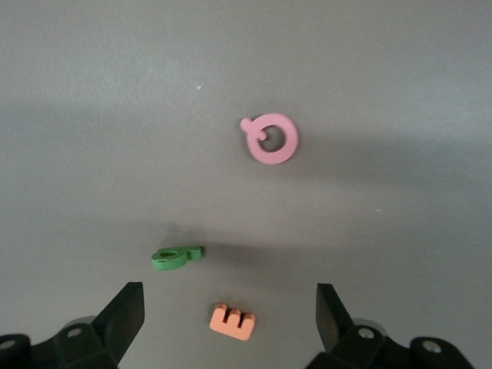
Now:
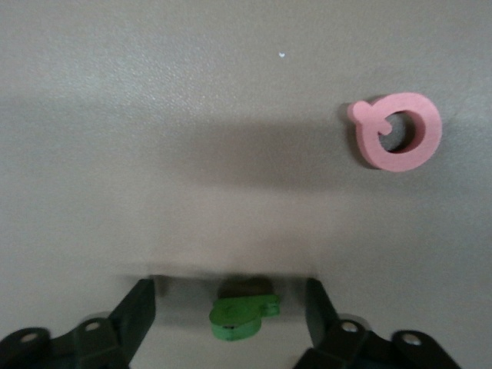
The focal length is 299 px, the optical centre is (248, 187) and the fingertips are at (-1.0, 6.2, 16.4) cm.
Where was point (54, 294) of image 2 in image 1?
[52, 243]
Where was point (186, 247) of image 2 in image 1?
[141, 211]
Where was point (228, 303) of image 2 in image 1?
[166, 249]
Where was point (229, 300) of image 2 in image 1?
[168, 248]
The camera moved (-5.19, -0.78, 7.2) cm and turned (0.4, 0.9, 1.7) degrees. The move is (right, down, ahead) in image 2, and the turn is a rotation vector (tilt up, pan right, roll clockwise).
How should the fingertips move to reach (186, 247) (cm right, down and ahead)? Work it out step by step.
In image 1: (141, 211)
Lens distortion: small
Corrected for the turn = (141, 211) rotated by (-0.4, -0.9, -1.7) degrees = (136, 217)
Shift in x = 136 - 186 = -50 px
Pixels from centre = 136 - 248 = -112 px
Depth = (focal length * move right - pixels from centre * move ahead) / shift = (299 * (-5.19) - (-112) * 7.2) / (-50) = (-1551.81 - (-806.4)) / (-50) = -745.41 / (-50) = 14.9 cm
Right of the camera = (x - centre x) * depth / focal length = (186 - 248) * 14.9 / 299 = -3.1 cm
Down from the camera = (y - centre y) * depth / focal length = (247 - 187) * 14.9 / 299 = 3.0 cm
From the fingertips = (right, down, depth) - fingertips = (-3.1, 3.0, 14.9) - (-1.0, 6.2, 16.4) = (-2.1, -3.2, -1.5) cm
Between the fingers? no
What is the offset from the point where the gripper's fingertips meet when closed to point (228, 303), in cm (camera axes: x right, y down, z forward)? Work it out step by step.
In image 1: (166, 249)
Lens distortion: small
Corrected for the turn = (166, 249) rotated by (-0.4, -0.9, -1.7) degrees = (163, 254)
Shift in x = 163 - 228 = -65 px
Pixels from centre = 163 - 248 = -85 px
Depth = (focal length * move right - pixels from centre * move ahead) / shift = (299 * (-5.19) - (-85) * 7.2) / (-65) = (-1551.81 - (-612)) / (-65) = -939.81 / (-65) = 14.5 cm
Right of the camera = (x - centre x) * depth / focal length = (228 - 248) * 14.5 / 299 = -1.0 cm
Down from the camera = (y - centre y) * depth / focal length = (303 - 187) * 14.5 / 299 = 5.6 cm
From the fingertips = (right, down, depth) - fingertips = (-1.0, 5.6, 14.5) - (-1.0, 6.2, 16.4) = (0.0, -0.6, -1.9) cm
Between the fingers? yes
